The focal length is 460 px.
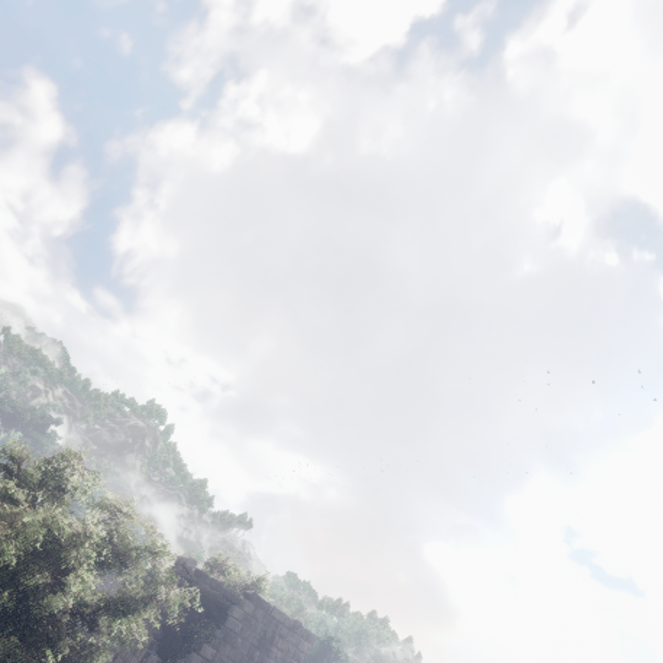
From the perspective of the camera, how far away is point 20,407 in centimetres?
8408

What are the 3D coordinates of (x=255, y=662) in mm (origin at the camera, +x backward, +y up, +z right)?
(-21670, -14136, -3168)

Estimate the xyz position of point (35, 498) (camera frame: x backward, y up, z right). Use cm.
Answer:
(-1347, -444, -797)

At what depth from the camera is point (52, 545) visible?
41.0 feet

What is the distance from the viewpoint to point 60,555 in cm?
1208

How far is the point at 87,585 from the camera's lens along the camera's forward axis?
1307 cm

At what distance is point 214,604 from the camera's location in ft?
82.4

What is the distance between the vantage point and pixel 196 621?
2601 centimetres

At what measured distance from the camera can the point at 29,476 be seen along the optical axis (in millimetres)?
13351

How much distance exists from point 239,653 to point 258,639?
0.92 m

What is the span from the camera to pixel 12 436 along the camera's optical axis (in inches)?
2813

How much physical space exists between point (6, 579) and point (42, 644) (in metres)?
2.04

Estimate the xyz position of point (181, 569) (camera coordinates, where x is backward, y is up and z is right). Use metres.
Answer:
(-24.92, -11.78, -7.40)

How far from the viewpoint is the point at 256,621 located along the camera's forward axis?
872 inches
